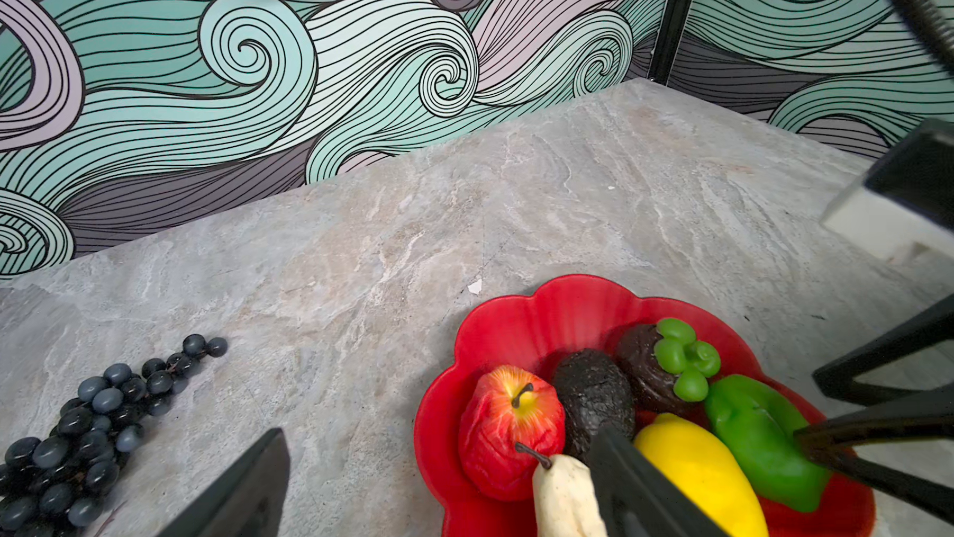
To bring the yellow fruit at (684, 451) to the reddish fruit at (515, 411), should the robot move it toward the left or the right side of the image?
Left
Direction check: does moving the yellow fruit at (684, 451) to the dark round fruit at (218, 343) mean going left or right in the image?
Left
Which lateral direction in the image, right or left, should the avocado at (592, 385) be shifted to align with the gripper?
Left
